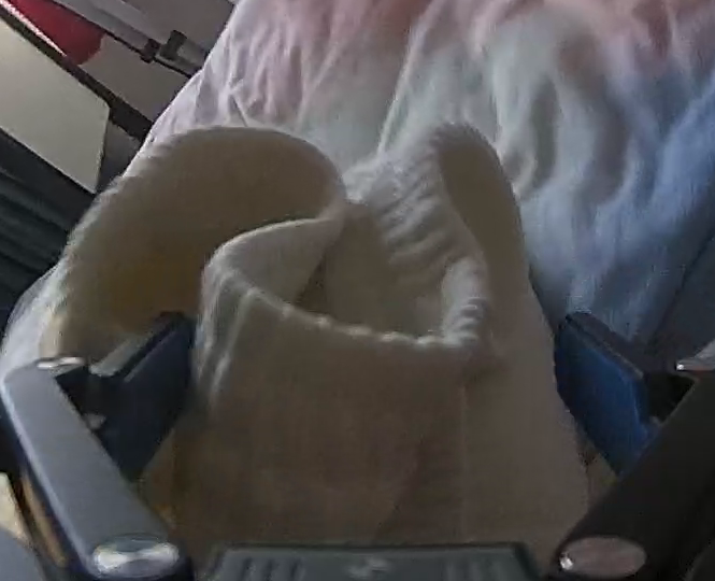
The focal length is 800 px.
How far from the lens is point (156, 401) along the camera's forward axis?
4.32 inches

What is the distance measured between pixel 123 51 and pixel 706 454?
5.024 feet

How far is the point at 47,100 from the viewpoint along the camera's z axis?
44.08 inches

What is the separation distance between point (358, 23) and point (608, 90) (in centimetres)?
18.7

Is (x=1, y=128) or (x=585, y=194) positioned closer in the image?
(x=585, y=194)

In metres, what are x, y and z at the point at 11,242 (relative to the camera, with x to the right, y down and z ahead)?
(-0.842, -0.092, 1.831)

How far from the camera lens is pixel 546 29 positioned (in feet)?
1.019

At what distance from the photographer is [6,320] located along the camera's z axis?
1957 millimetres

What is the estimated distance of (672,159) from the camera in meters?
0.238

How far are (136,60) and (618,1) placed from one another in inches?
52.04

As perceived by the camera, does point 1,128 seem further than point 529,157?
Yes

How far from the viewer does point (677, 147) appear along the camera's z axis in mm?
238

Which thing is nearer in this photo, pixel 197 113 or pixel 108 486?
pixel 108 486

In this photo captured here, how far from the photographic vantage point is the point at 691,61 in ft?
0.812

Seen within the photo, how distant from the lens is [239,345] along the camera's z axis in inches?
4.58

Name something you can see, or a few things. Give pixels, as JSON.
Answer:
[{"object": "ribbed waistband", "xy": [360, 289]}]

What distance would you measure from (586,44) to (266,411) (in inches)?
9.02

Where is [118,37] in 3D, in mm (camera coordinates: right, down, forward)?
(-429, -439, 1334)
